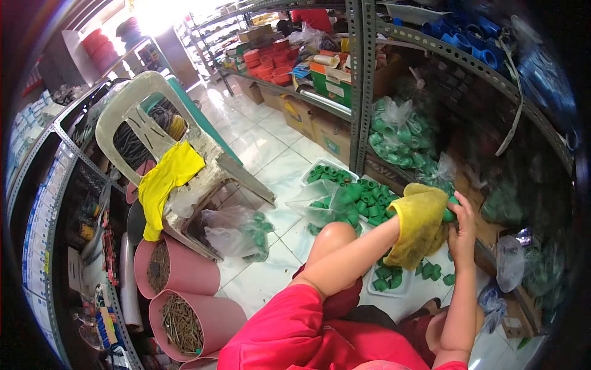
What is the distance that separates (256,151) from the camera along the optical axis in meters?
1.291

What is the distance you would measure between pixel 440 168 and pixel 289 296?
0.644 metres

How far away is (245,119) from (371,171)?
4.164ft

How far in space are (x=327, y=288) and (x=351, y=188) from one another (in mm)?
573

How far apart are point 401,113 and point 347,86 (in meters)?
0.247

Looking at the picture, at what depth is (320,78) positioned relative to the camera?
2.356 ft

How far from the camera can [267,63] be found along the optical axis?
909 millimetres

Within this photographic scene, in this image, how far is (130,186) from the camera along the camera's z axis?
87.2 cm

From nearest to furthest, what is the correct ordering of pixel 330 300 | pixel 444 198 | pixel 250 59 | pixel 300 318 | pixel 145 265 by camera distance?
pixel 300 318 < pixel 444 198 < pixel 330 300 < pixel 145 265 < pixel 250 59

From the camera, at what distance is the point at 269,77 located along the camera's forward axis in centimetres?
93.3

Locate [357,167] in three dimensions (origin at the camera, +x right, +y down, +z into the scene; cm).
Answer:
(29.2, -11.0, 90.3)

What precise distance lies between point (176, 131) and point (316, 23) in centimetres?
196.1

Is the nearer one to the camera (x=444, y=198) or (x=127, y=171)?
(x=444, y=198)

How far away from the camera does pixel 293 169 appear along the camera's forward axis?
1.127 metres

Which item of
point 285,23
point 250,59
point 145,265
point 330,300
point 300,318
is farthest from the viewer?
point 285,23

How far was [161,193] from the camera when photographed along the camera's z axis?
0.572 metres

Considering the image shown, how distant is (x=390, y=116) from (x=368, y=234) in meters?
0.440

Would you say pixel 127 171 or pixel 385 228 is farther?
pixel 127 171

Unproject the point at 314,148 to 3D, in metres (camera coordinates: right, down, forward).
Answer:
(0.100, -0.250, 1.147)

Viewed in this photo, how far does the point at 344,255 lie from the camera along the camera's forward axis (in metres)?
0.319

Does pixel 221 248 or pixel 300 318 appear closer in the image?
pixel 300 318

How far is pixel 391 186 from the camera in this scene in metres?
0.821

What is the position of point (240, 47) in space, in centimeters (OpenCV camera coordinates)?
(-40.3, -99.3, 100.8)
